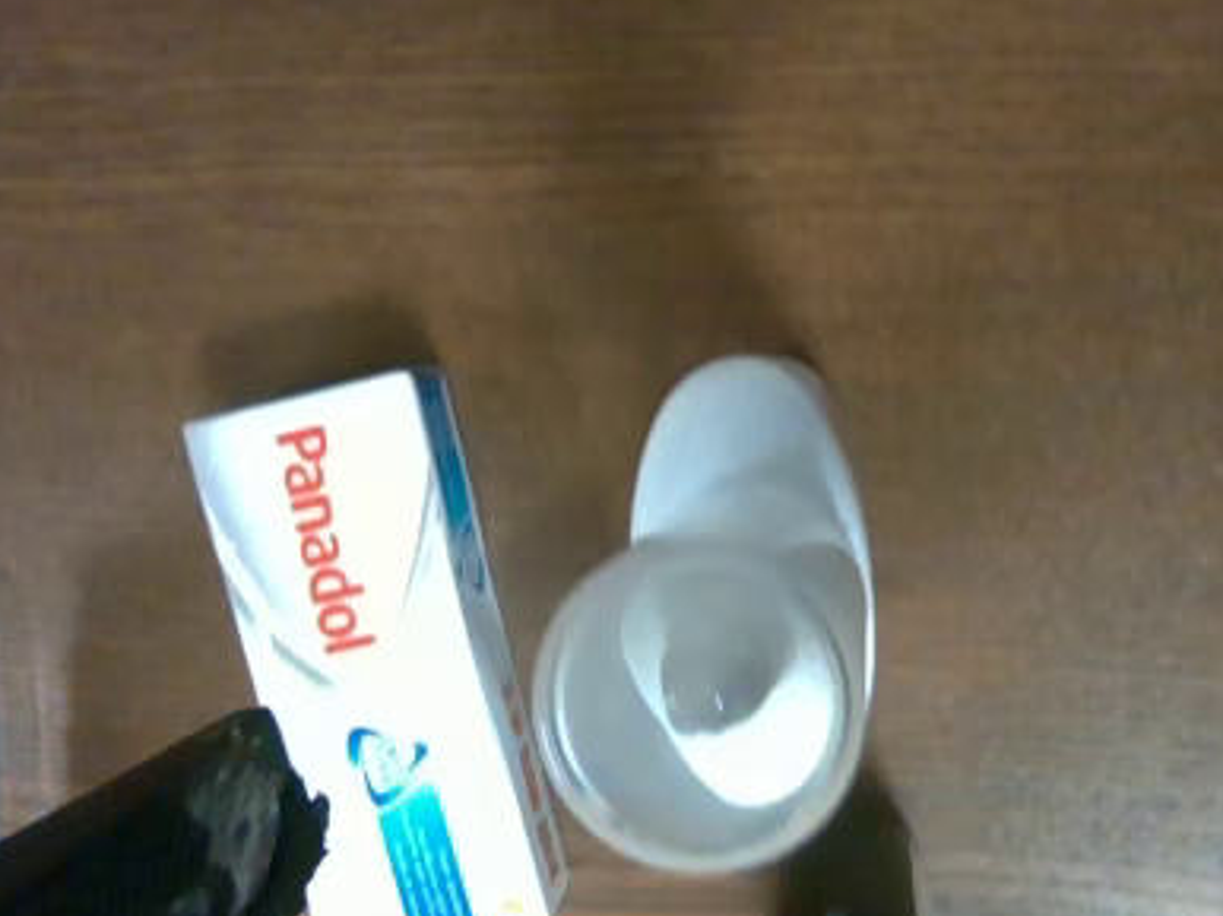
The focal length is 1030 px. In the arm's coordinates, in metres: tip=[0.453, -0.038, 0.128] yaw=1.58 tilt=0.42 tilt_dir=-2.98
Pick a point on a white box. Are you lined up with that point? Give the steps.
White box: at (337, 492)
Spot straight below the gripper: (765, 766)
Gap right in the image ~ -0.097 m
Gap up in the image ~ 0.012 m
Image right, in the arm's axes = (cos(yaw), sin(yaw)) = (cos(1.58), sin(1.58)) = (-0.009, 1.000)
Image up, in the arm's axes = (-sin(yaw), cos(yaw)) = (-1.000, -0.009)
Move = gap right * image right + gap up * image up = -0.097 * (-0.009, 1.000) + 0.012 * (-1.000, -0.009) = (-0.011, -0.097) m
Goal = tip + move = (0.453, -0.038) + (-0.011, -0.097) = (0.442, -0.135) m
Distance to move = sqrt((-0.011)**2 + (-0.097)**2) = 0.098 m
Lined up (within 0.02 m)? 0.098 >= 0.02, so no
